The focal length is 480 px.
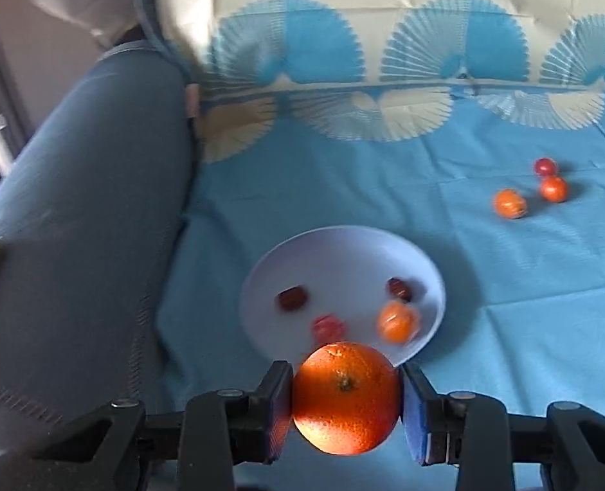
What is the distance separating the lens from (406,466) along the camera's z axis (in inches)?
13.91

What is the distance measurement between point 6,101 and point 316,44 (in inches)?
28.60

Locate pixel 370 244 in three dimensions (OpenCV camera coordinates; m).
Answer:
(0.075, -0.001, 0.524)

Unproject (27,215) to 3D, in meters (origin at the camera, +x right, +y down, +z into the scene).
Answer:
(-0.257, -0.029, 0.393)

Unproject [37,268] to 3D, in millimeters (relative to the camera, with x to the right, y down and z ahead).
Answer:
(-221, 18, 355)

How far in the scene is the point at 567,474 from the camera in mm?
67

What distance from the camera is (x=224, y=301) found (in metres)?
0.507

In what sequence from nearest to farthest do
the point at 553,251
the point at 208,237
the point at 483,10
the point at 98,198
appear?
the point at 98,198 < the point at 553,251 < the point at 208,237 < the point at 483,10

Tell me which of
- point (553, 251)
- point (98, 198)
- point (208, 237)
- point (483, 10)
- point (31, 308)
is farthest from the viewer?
point (483, 10)

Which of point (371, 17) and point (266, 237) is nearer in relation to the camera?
point (266, 237)

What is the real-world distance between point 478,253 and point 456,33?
1.386 feet

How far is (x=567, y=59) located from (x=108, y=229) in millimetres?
801

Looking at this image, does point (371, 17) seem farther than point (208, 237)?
Yes

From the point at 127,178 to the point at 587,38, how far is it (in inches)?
31.63

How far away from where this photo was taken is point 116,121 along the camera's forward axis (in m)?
0.554

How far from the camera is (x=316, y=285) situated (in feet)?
1.651

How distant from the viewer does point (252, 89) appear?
2.510ft

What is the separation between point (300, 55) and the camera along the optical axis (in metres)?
0.737

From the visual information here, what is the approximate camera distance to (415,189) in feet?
2.016

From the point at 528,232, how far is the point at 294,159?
34.7cm

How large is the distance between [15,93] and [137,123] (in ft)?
2.059

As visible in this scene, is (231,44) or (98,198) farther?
(231,44)

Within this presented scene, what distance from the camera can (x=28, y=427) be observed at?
264 mm
